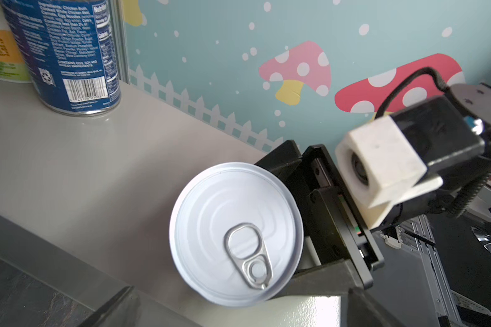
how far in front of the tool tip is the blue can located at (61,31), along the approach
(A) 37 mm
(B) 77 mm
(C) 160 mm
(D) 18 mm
(C)
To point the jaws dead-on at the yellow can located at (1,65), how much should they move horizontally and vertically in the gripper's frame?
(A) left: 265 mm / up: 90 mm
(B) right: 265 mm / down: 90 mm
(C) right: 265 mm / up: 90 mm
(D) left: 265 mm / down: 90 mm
(A)
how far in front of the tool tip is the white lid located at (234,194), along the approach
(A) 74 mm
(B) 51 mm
(B)
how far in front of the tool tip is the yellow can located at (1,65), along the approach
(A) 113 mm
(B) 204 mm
(B)
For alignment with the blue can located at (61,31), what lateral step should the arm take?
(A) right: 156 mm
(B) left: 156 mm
(B)
